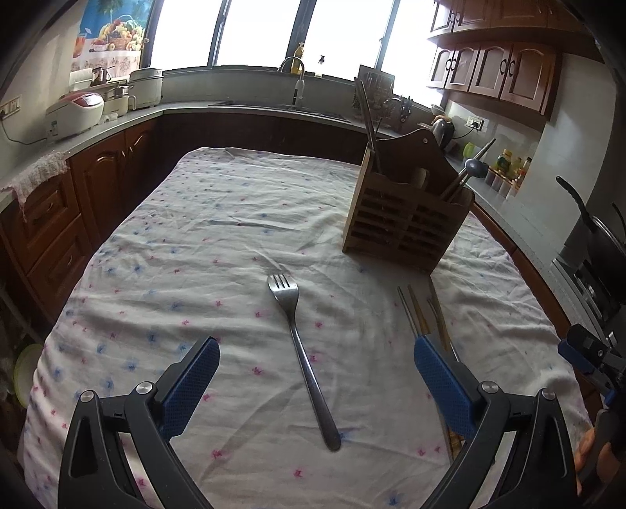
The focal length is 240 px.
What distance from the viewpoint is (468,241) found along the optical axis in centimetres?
51.1

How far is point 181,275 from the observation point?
26.3 centimetres

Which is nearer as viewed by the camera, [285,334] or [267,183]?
[285,334]

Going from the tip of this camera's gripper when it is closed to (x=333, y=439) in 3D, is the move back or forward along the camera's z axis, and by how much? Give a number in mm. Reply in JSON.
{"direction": "forward", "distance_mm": 39}

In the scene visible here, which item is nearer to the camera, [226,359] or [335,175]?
[226,359]

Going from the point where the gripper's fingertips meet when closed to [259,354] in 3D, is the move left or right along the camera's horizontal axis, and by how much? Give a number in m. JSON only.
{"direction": "left", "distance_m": 0.053}

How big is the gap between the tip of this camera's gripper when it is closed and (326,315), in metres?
0.14

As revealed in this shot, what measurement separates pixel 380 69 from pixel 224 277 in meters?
1.88

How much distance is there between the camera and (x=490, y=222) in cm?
67.9

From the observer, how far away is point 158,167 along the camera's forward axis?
1235 mm

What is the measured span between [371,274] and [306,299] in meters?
0.11

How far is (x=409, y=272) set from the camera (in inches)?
14.29

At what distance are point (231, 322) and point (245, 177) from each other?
373 mm

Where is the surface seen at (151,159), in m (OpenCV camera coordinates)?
(-1.005, -0.667, 1.121)

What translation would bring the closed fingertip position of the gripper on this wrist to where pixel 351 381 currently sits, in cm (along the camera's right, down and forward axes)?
(3.5, 7.3, 8.5)

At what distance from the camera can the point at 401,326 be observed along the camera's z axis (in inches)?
10.98

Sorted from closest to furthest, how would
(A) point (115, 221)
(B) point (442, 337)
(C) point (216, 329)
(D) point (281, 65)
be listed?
(C) point (216, 329), (B) point (442, 337), (A) point (115, 221), (D) point (281, 65)

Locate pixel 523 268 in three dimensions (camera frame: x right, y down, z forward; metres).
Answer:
(0.616, -0.003, 0.526)

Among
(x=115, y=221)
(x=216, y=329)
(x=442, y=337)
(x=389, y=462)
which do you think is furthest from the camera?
(x=115, y=221)

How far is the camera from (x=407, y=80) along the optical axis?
1473 millimetres

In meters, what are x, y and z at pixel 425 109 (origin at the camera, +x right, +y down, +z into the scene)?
(0.892, -1.302, 1.524)

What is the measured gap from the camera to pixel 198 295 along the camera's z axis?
0.25 meters

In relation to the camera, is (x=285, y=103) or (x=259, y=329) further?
(x=285, y=103)

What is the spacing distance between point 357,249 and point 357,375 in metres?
0.20

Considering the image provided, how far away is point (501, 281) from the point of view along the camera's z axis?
417mm

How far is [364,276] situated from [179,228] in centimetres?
28.3

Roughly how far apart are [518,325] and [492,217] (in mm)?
510
